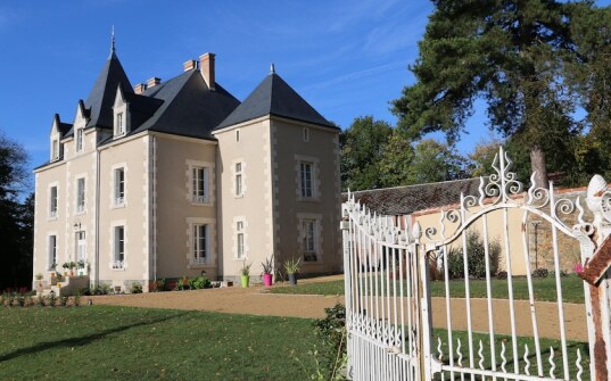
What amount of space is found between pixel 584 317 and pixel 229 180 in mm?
16167

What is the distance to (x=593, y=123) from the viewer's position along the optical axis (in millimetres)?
19933

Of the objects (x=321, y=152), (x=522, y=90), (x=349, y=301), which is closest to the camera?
(x=349, y=301)

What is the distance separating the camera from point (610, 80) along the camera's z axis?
18406 millimetres

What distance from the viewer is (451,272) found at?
16.8m

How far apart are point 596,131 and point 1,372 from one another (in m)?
19.1

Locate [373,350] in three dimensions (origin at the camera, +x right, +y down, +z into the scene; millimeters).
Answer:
(506, 1192, 4279)

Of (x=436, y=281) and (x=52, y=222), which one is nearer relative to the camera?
(x=436, y=281)

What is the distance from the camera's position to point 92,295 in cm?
2132

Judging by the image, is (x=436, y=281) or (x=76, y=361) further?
(x=436, y=281)

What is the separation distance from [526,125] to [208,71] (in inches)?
542

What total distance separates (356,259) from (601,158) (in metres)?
28.2

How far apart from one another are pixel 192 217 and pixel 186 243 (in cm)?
109

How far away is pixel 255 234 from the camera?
844 inches

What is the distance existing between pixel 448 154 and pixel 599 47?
26310 millimetres

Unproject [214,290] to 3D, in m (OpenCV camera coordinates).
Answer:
(-3.02, 3.32, 18.94)

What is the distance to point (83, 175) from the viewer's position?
83.2 ft

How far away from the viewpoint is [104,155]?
24.1 meters

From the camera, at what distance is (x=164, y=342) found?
9.17m

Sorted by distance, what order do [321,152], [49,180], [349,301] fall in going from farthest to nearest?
[49,180] > [321,152] > [349,301]

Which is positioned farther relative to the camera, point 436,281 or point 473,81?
point 473,81

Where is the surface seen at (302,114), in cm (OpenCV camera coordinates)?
(-14, -313, 2354)

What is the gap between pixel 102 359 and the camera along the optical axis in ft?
27.6
